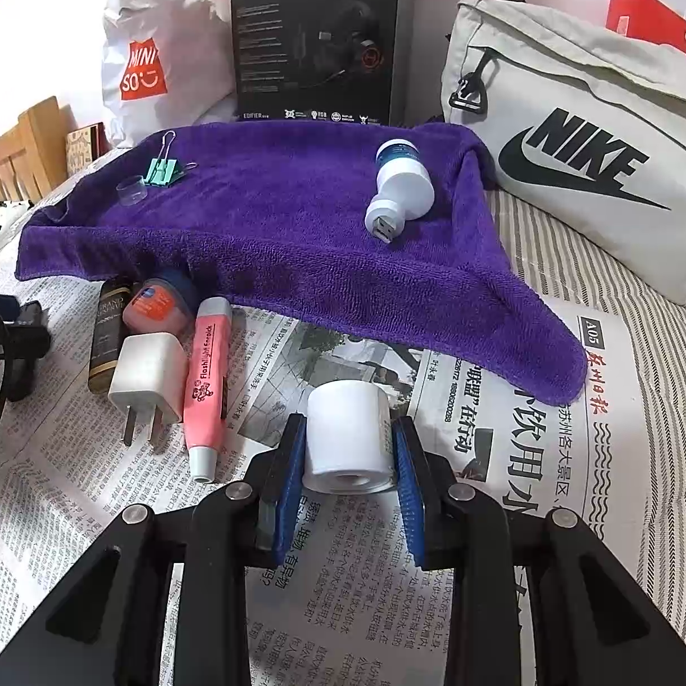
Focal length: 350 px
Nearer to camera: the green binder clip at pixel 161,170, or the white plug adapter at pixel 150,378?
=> the white plug adapter
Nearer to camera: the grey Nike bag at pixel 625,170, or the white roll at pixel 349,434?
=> the white roll
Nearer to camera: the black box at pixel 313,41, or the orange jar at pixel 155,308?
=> the orange jar
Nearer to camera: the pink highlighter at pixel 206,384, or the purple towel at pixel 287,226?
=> the pink highlighter
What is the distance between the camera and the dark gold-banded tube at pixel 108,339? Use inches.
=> 5.5 inches
